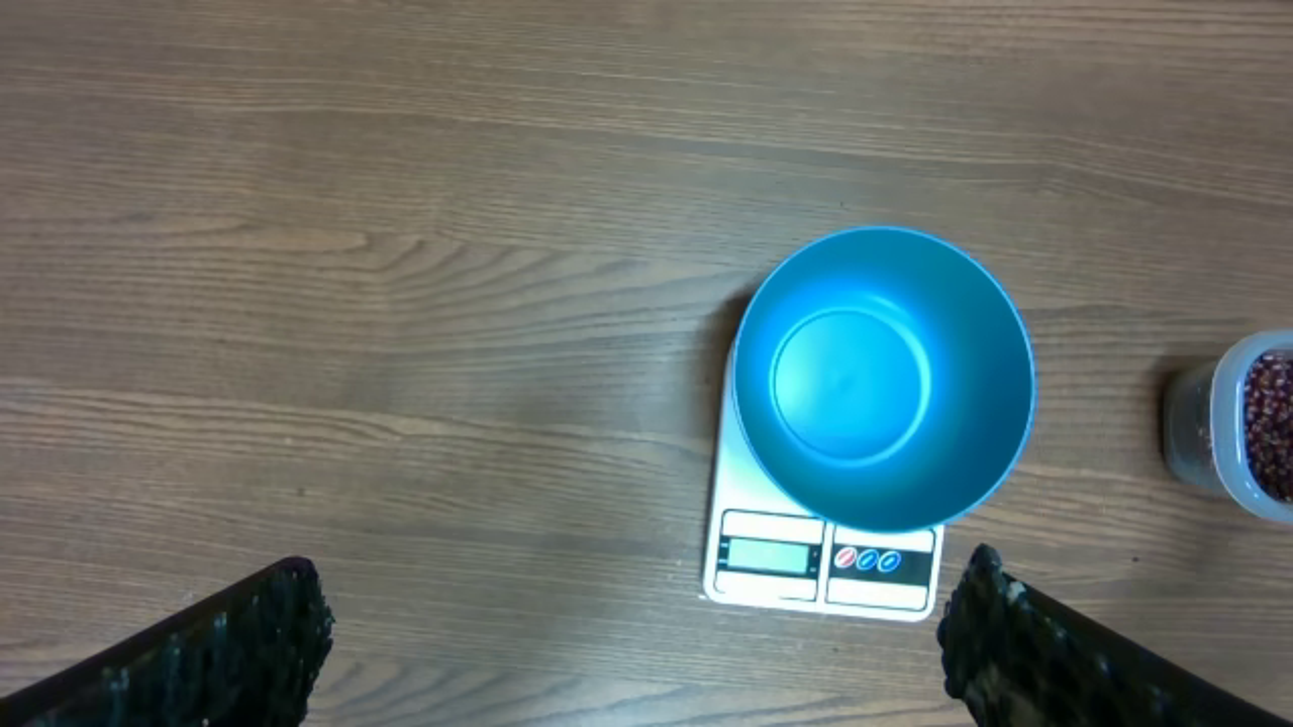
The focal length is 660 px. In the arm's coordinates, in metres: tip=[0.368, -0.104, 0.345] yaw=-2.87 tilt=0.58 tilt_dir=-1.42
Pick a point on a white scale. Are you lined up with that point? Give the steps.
White scale: at (788, 562)
Where the gripper would land: (607, 476)
Error right in the picture ≈ 0.118 m
Error up in the picture ≈ -0.054 m
Picture right, in the arm's axes = (cos(yaw), sin(yaw)) = (cos(-2.87), sin(-2.87)) = (-0.963, -0.268)
Picture up, in the arm's axes = (-sin(yaw), cos(yaw)) = (0.268, -0.963)
Move = error right · picture right + error up · picture up = 0.118 · (-0.963, -0.268) + (-0.054) · (0.268, -0.963) = (-0.128, 0.020) m
Target = tip + move = (0.368, -0.104) + (-0.128, 0.020) = (0.240, -0.084) m
Length of the move = √((-0.128)² + 0.020²) = 0.130 m
Lined up (within 0.02 m)? 0.130 ≥ 0.02, so no
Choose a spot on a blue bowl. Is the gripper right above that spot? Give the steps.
Blue bowl: at (881, 360)
Where the gripper would land: (607, 476)
Error right in the picture ≈ 0.173 m
Error up in the picture ≈ 0.075 m
Picture right, in the arm's axes = (cos(yaw), sin(yaw)) = (cos(-2.87), sin(-2.87)) = (-0.963, -0.268)
Picture up, in the arm's axes = (-sin(yaw), cos(yaw)) = (0.268, -0.963)
Move = error right · picture right + error up · picture up = 0.173 · (-0.963, -0.268) + 0.075 · (0.268, -0.963) = (-0.146, -0.119) m
Target = tip + move = (0.368, -0.104) + (-0.146, -0.119) = (0.222, -0.223) m
Length of the move = √((-0.146)² + (-0.119)²) = 0.188 m
Lined up (within 0.02 m)? 0.188 ≥ 0.02, so no
